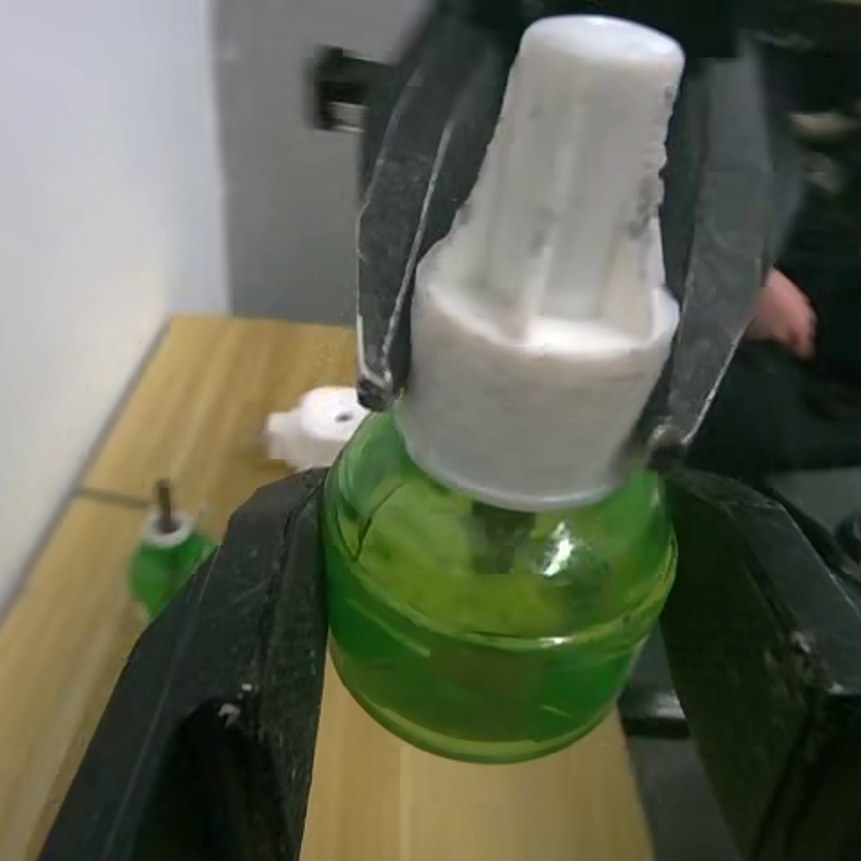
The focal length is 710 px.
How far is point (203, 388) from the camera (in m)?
0.499
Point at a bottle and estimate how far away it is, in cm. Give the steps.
Pixel: (497, 528)
Opposite edges: (496, 761), (505, 90)
Apparent span = sqrt((505 - 496)^2 + (761 - 90)^2) = 671 px
Real span ≈ 7.0 cm
Depth = focal length * real span / apparent span = 710 * 7.0 / 671 = 7.4 cm
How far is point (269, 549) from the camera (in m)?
0.070
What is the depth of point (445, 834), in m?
0.266
